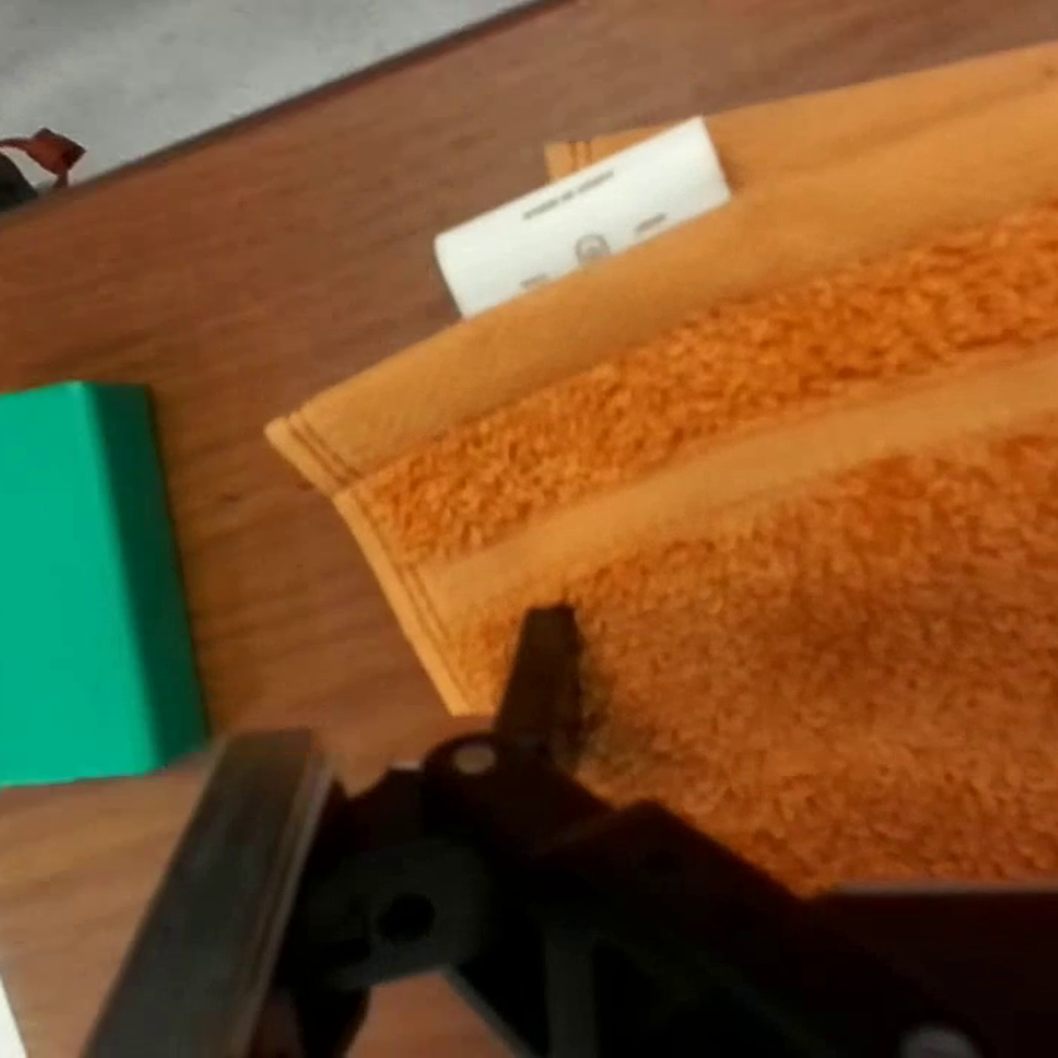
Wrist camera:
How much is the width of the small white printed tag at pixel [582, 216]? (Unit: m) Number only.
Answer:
0.013
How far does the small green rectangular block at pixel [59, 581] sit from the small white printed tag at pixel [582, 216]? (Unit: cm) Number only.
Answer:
9.9
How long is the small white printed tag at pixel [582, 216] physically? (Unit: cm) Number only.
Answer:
4.4
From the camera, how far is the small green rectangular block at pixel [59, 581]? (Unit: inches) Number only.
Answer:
6.6
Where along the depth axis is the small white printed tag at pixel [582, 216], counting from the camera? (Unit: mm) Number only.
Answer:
155
